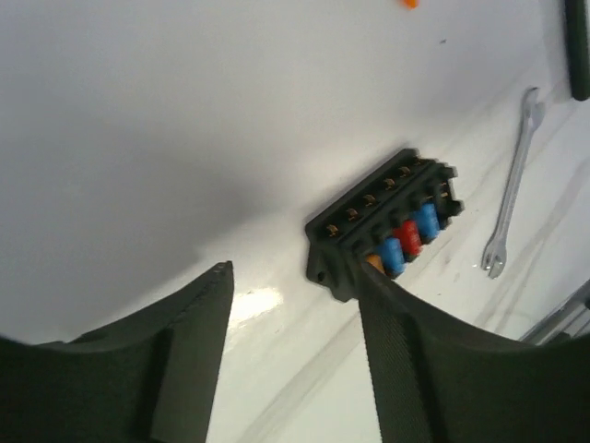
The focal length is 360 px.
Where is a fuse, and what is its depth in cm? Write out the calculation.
Pixel: (390, 251)
Endpoints: (386, 239), (398, 273)
Size in pixels = sqrt((398 - 386)**2 + (273 - 239)**2) = 36 px
True size ~ 2.0 cm
Distance = focal length * true size / size in pixels = 360 * 2.0 / 36 = 20.0 cm
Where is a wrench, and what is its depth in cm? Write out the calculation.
Pixel: (533, 110)
Endpoints: (490, 277), (538, 89)
Size in pixels = sqrt((538 - 490)**2 + (277 - 89)**2) = 194 px
True size ~ 17.2 cm
Distance = focal length * true size / size in pixels = 360 * 17.2 / 194 = 31.9 cm
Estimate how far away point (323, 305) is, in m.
0.205
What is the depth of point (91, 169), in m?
0.127
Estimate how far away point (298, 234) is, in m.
0.187
